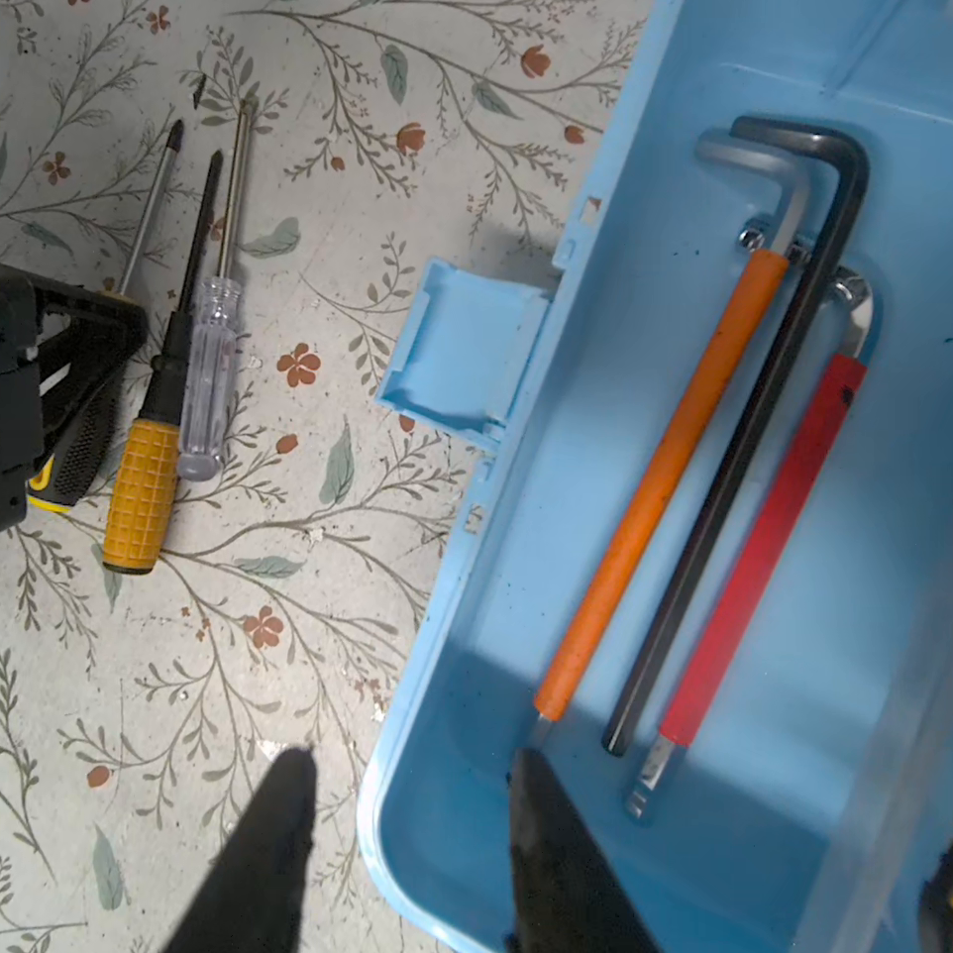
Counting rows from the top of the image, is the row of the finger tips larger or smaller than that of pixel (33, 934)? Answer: smaller
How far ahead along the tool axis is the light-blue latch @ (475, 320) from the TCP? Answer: 137 mm
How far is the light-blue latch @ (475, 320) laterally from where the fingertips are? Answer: 22 mm right
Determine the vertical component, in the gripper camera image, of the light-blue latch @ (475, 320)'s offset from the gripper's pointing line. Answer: 16 mm up
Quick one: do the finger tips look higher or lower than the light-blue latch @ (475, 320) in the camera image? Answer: lower
